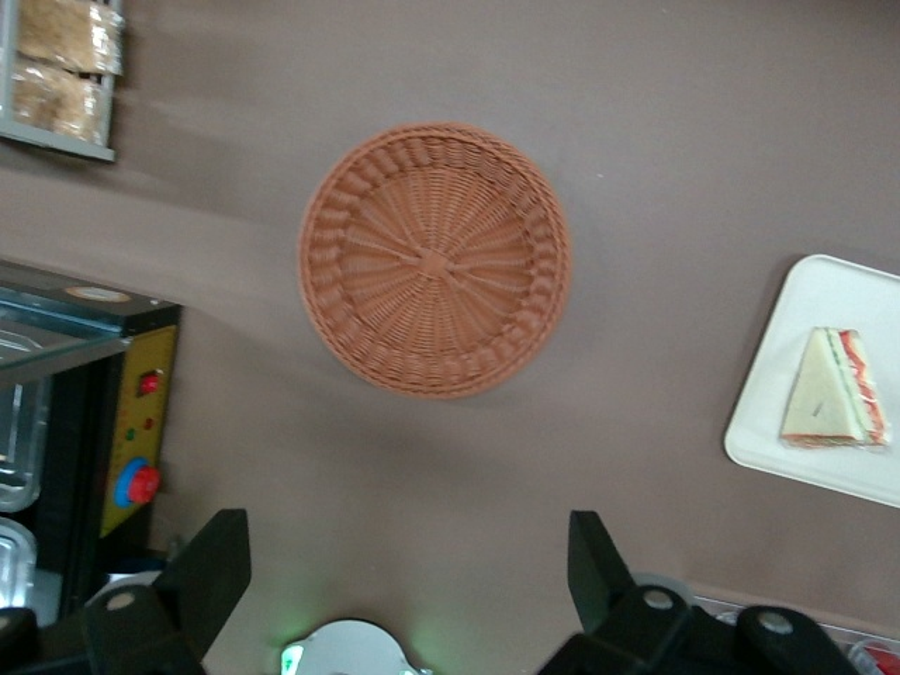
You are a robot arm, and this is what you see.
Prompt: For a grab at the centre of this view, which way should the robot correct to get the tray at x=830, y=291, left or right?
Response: Right.

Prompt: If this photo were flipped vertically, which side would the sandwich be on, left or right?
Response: Right.

